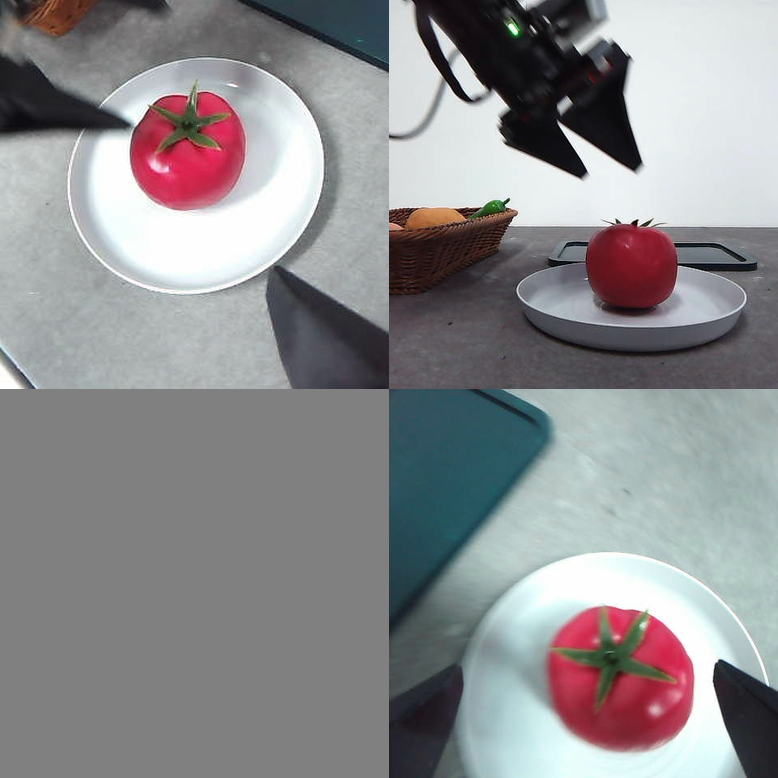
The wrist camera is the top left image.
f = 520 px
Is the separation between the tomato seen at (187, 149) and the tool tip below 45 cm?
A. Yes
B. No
A

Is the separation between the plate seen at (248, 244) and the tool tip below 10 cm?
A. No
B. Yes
A

